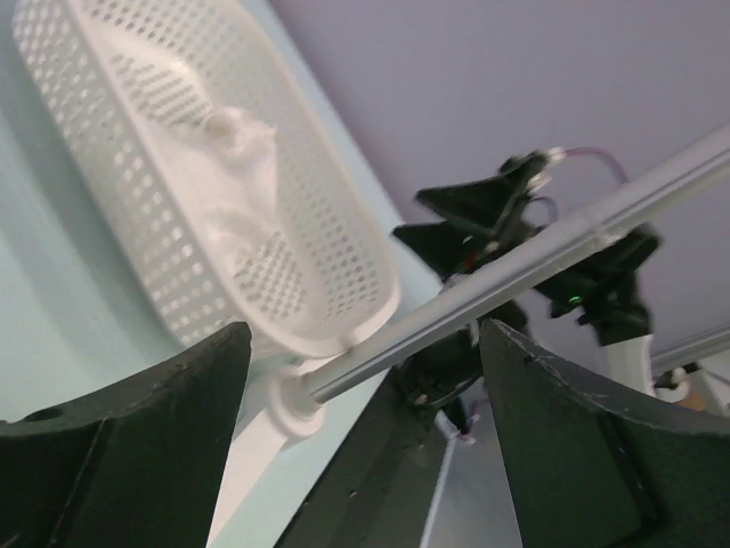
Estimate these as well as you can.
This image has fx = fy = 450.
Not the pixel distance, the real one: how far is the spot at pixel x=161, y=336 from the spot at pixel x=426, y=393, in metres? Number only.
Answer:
0.324
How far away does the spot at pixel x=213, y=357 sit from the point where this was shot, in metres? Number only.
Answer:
0.115
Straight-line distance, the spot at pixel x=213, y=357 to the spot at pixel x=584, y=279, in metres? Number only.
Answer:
0.427
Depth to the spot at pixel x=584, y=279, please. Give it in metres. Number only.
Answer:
0.453
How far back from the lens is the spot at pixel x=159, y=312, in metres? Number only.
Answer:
0.284
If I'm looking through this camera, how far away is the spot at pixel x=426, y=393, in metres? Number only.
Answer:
0.525
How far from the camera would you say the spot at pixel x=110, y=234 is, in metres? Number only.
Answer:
0.297
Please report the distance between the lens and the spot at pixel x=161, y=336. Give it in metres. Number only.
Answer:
0.293
